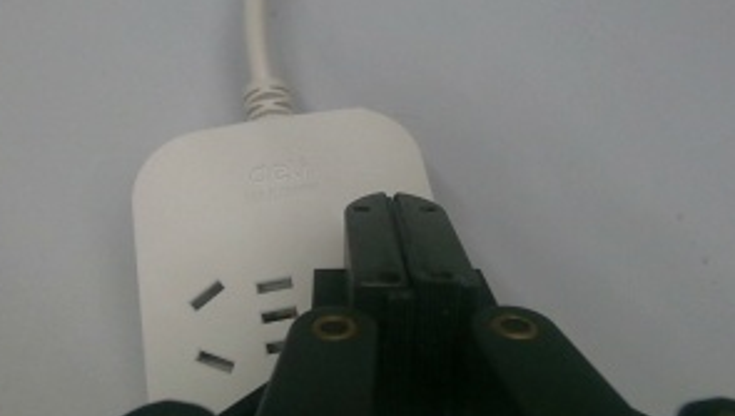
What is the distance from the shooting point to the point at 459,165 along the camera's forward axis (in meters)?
0.172

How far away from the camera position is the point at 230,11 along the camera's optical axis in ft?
0.590

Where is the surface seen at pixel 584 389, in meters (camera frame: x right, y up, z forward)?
(0.024, -0.020, 0.062)

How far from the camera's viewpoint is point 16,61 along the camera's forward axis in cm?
16.3

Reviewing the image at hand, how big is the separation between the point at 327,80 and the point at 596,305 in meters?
0.107

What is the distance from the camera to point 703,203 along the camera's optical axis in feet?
0.587

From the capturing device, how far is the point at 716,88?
0.640ft

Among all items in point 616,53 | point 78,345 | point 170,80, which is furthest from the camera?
point 616,53

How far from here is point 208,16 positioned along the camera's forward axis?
0.585ft

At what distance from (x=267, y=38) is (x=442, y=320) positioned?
116 millimetres

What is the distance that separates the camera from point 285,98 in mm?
148

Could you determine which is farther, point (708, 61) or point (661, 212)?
point (708, 61)

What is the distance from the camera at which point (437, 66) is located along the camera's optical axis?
0.183 meters

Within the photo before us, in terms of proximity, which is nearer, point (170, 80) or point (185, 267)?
point (185, 267)

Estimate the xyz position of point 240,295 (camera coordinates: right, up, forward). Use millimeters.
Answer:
(-28, -19, 118)

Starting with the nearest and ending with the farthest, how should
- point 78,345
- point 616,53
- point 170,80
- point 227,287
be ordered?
1. point 227,287
2. point 78,345
3. point 170,80
4. point 616,53

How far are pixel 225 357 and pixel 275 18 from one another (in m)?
0.118

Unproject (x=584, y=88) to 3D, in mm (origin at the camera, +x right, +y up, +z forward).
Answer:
(73, 41, 188)

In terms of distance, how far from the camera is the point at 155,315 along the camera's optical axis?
4.49 inches

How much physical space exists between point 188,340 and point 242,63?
0.097 metres

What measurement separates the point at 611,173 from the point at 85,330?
0.538 ft

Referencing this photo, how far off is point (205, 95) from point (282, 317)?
3.34 inches

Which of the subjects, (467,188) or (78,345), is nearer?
(78,345)
